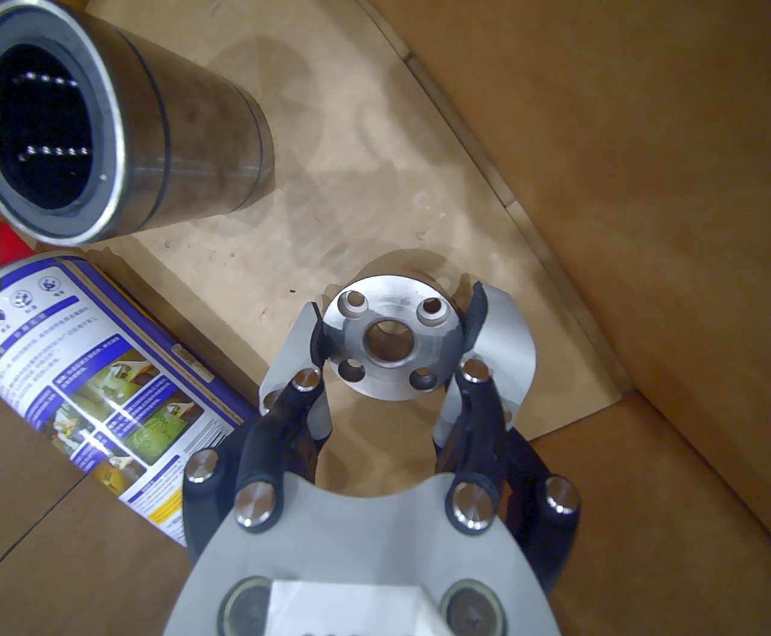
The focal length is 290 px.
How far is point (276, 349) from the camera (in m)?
0.152
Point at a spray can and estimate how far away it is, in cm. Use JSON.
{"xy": [89, 370], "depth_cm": 11.0}
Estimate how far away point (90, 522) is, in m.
0.121
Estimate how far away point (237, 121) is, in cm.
9.3
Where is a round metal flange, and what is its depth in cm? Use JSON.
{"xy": [394, 336], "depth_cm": 11.3}
